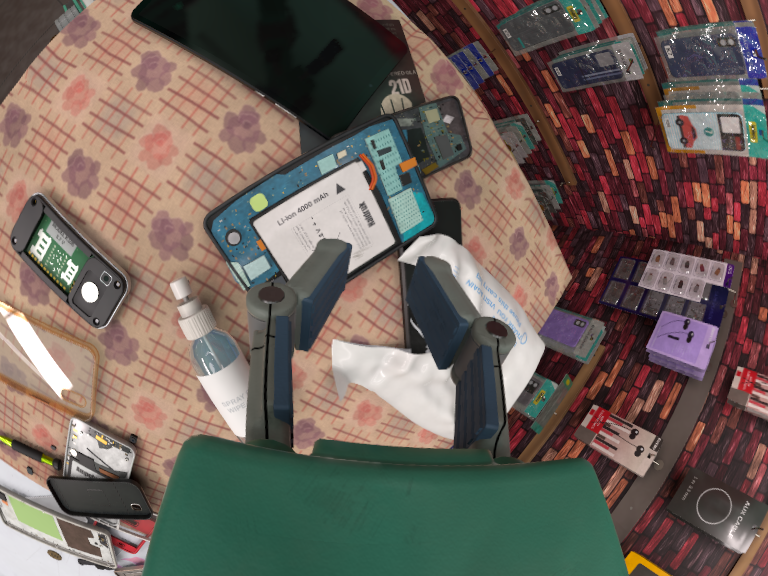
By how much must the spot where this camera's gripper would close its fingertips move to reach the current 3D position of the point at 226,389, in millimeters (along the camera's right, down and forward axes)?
(-109, 72, 76)

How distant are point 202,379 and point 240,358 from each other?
0.033 m

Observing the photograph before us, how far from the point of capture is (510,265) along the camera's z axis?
350 mm

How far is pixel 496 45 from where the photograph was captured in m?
0.739

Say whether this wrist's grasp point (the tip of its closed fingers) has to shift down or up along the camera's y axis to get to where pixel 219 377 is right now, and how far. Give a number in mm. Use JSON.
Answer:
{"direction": "down", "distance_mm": 63}

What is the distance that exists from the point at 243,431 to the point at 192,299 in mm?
106

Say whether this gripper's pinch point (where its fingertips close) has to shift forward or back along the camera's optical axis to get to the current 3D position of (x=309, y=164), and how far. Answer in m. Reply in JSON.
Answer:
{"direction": "forward", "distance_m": 0.086}

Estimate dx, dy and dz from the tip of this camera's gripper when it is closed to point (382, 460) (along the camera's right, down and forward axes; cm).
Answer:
(0.1, 2.8, -8.0)

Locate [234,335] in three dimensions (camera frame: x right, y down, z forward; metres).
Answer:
(-0.117, 0.037, 0.236)

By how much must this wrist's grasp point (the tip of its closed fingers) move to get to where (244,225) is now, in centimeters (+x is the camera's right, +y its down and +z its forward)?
(-9.5, -4.2, 8.2)

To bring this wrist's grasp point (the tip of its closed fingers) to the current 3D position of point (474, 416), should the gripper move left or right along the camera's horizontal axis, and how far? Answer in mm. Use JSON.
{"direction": "right", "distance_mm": 25}

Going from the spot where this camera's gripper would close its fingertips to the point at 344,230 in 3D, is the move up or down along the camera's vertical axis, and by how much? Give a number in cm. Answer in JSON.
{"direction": "up", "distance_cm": 4.2}

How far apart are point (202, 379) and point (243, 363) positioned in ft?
0.109

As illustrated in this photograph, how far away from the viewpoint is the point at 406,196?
252 mm

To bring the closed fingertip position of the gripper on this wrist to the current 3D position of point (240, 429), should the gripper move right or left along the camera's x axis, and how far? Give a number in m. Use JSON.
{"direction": "left", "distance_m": 0.107}

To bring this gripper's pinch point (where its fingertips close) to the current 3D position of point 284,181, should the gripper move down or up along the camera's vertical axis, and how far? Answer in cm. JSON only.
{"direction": "up", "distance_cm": 7.3}

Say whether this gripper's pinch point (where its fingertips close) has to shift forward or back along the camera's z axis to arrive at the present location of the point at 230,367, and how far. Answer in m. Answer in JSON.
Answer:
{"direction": "forward", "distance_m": 0.077}

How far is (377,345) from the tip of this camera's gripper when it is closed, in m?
0.176

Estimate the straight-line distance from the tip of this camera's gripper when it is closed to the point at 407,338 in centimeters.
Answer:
18.0

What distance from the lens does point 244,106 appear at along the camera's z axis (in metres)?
0.201
